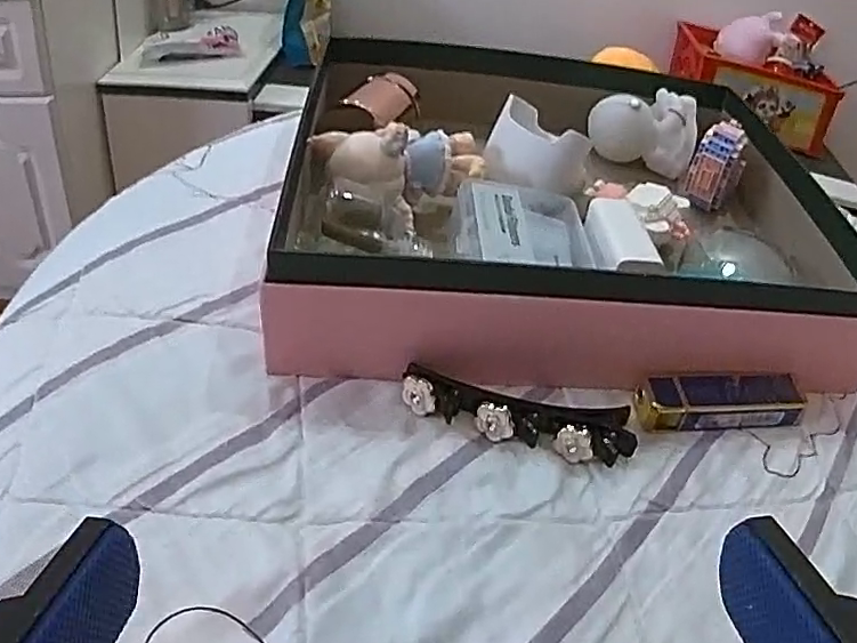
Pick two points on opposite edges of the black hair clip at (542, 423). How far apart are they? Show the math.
Actual size ≈ 9.3 cm
Edge pixels: (402, 394), (637, 443)
Size in pixels = sqrt((637 - 402)^2 + (443 - 394)^2) = 240 px
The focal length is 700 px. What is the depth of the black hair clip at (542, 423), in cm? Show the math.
Depth = focal length * actual size / size in pixels = 700 * 9.3 / 240 = 27.1 cm
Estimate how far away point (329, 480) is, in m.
0.24
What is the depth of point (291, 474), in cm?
23.9
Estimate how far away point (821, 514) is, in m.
0.24
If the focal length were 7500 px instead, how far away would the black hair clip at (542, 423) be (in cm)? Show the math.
Depth = focal length * actual size / size in pixels = 7500 * 9.3 / 240 = 290.6 cm
